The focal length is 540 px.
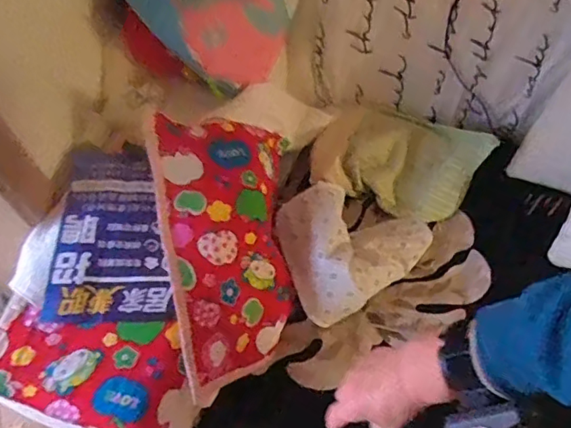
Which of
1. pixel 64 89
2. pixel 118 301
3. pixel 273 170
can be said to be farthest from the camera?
pixel 64 89

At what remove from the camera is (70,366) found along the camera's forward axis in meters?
0.713

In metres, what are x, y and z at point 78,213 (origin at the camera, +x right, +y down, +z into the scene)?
(-0.313, -0.001, 0.815)

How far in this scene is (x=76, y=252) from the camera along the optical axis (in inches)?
30.92

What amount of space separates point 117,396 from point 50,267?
0.221 meters

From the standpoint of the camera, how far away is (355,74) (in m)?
1.050

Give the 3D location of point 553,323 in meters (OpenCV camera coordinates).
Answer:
(0.197, 0.080, 0.397)

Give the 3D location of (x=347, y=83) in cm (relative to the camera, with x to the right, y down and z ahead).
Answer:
(12.2, -25.6, 106.1)

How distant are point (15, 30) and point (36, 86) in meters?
0.102

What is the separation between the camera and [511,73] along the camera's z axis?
0.990 metres

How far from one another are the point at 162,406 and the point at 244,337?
17.0cm

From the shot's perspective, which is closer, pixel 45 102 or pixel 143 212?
pixel 143 212

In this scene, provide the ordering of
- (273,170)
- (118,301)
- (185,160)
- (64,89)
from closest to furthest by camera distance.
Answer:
(118,301), (185,160), (273,170), (64,89)

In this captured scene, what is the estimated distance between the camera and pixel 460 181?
97.6 centimetres

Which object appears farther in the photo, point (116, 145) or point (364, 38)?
point (364, 38)

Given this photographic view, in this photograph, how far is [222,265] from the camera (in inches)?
30.91

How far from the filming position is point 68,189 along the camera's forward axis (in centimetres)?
83.0

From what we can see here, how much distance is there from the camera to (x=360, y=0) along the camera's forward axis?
967 millimetres

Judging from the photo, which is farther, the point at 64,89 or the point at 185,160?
the point at 64,89

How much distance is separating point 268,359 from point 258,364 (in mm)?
19

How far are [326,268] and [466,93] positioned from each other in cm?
45.8

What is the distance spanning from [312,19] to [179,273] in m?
0.543

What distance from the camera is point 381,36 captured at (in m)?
0.993
